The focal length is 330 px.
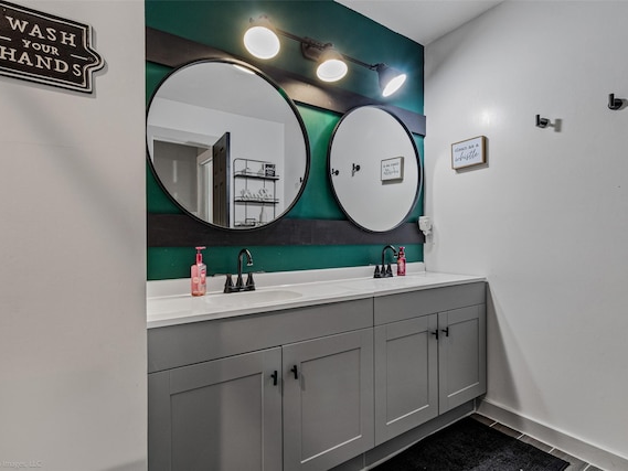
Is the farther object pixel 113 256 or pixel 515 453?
pixel 515 453

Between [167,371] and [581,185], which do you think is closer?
[167,371]

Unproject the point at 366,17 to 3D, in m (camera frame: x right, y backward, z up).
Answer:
(0.38, -2.37, 1.55)

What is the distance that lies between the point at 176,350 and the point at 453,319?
63.2 inches

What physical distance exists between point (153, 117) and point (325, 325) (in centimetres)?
129

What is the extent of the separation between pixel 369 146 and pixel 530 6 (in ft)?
4.12

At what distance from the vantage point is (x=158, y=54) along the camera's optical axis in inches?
64.4

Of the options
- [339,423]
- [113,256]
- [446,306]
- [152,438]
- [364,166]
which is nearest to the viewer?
[113,256]

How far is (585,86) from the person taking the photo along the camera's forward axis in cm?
177

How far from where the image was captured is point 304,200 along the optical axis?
6.91ft

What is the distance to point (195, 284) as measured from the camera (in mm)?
1654

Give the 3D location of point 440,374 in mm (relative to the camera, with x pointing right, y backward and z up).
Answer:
(760, -1977, -831)

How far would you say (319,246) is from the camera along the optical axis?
217 centimetres

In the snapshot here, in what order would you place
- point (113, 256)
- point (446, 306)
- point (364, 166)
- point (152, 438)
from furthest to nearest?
point (364, 166), point (446, 306), point (152, 438), point (113, 256)

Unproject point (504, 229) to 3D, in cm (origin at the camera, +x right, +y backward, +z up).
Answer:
(124, -213, 3)

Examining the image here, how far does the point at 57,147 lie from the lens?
764 mm

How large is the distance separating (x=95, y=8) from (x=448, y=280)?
2.03m

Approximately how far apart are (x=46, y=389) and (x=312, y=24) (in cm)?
226

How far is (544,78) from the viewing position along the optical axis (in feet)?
6.37

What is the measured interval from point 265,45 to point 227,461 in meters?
2.03

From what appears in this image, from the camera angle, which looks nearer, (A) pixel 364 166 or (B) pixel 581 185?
(B) pixel 581 185

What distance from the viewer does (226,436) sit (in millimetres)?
1264

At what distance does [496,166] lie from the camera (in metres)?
2.18
